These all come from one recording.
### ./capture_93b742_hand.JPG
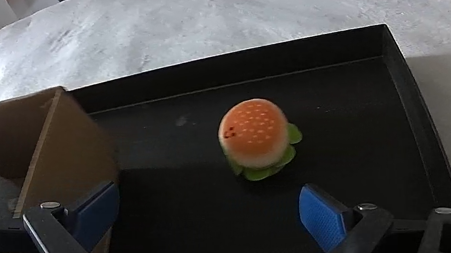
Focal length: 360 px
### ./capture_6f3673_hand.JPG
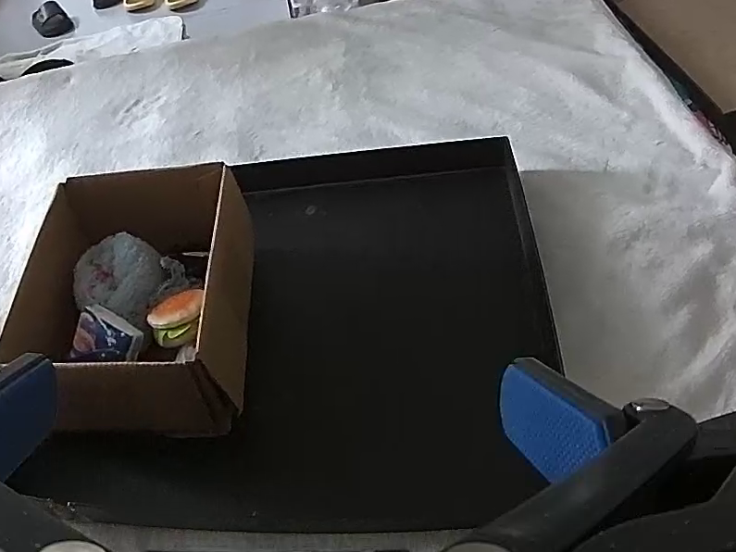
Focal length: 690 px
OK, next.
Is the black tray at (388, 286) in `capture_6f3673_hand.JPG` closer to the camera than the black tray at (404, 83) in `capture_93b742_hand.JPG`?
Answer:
no
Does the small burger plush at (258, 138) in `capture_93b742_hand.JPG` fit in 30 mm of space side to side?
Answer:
no
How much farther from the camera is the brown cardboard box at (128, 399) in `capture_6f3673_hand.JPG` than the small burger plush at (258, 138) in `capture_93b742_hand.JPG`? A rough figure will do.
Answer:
193 mm
